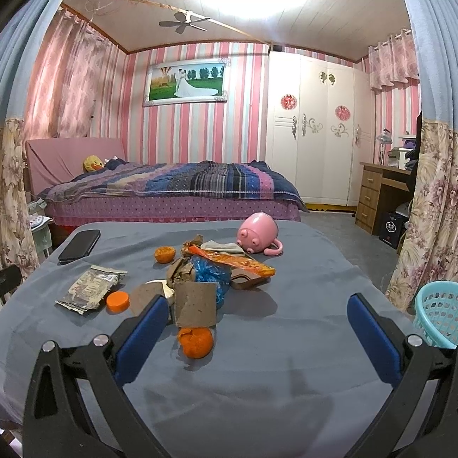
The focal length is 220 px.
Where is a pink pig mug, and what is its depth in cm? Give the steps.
Pixel: (257, 233)
Opposite edges: (237, 234), (278, 234)
Size in pixels = 278 - 237 = 41 px
Physical size ≈ 9.2 cm
Distance = focal length · physical size / size in pixels = 220 · 9.2 / 41 = 49.4 cm
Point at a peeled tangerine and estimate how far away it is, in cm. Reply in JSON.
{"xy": [196, 341], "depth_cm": 21.2}
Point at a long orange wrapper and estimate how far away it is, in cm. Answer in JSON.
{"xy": [249, 264], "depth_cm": 32.5}
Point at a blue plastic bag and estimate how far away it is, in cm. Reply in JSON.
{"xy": [208, 272], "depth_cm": 31.8}
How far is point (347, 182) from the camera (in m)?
2.795
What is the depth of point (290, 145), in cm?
257.4
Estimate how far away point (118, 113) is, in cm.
264.0
